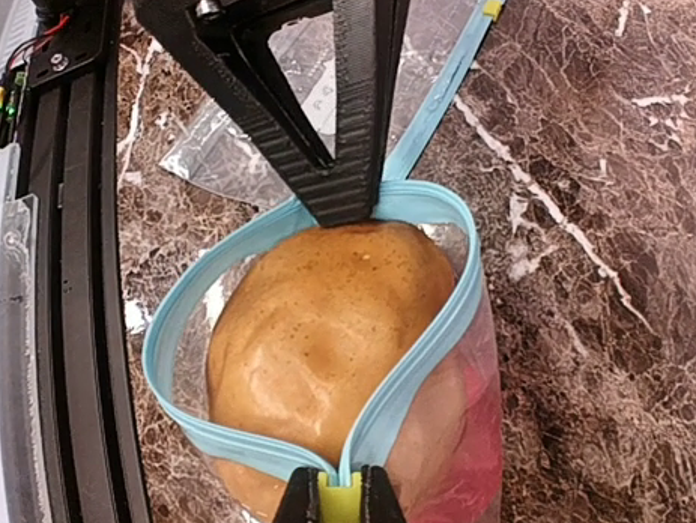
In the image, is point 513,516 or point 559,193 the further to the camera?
point 559,193

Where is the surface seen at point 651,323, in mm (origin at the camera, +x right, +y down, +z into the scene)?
(139, 30, 208)

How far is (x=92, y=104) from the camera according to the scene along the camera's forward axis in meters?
0.305

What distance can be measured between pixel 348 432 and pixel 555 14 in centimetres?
29.5

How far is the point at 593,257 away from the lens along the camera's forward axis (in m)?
0.224

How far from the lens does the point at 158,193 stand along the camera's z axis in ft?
0.885

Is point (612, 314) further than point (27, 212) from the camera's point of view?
No

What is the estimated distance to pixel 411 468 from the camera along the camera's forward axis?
0.101m

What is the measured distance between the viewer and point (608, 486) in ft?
0.609

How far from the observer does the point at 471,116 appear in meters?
0.261

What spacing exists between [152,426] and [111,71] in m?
0.242

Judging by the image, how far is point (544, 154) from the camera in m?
0.247

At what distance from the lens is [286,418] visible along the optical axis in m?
0.099

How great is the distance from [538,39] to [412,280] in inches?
9.21

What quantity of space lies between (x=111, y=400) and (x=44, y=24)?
1.027 feet

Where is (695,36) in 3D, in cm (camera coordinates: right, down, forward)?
(23.0, -14.3, 26.3)

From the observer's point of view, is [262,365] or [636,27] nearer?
[262,365]

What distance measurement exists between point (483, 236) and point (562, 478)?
11.5cm

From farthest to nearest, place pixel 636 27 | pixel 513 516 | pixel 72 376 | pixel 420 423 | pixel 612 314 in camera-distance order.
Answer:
1. pixel 636 27
2. pixel 72 376
3. pixel 612 314
4. pixel 513 516
5. pixel 420 423

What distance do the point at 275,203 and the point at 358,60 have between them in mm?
153

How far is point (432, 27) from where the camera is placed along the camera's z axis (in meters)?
0.288

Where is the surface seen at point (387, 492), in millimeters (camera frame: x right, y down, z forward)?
(7, 40, 84)

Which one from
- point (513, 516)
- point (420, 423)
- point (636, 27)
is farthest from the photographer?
point (636, 27)
